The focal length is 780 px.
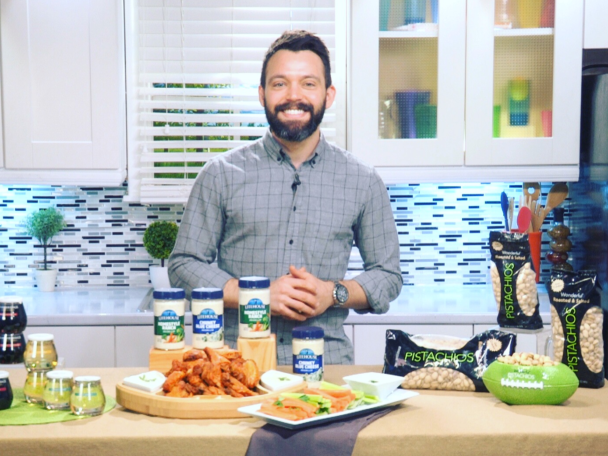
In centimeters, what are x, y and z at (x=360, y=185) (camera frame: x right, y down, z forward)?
(16, -12, 226)

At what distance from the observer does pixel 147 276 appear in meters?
3.46

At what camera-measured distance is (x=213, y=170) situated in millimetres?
2210

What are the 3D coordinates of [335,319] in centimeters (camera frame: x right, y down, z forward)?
(9, 26, 221)

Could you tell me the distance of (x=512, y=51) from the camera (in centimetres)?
308

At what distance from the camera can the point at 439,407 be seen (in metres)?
1.56

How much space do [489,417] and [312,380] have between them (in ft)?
1.20

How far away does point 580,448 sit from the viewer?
4.64 ft

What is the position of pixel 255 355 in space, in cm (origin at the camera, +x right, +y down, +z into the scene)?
(-11, 28, 169)

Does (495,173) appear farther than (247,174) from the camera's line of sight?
Yes

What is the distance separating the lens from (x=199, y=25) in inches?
121

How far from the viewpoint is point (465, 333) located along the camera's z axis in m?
2.88

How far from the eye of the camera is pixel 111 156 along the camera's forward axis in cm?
302

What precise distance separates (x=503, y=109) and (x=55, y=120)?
5.76ft

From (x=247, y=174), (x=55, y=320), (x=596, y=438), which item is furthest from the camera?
(x=55, y=320)

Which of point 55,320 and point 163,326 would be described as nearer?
point 163,326

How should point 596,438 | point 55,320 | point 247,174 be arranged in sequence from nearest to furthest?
point 596,438, point 247,174, point 55,320

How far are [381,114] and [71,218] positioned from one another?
1.44m

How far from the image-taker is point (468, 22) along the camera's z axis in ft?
10.00

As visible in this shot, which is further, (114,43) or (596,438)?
(114,43)

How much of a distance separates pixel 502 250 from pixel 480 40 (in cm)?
150

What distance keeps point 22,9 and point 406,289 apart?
196 cm

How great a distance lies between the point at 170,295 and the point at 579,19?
2.18 metres
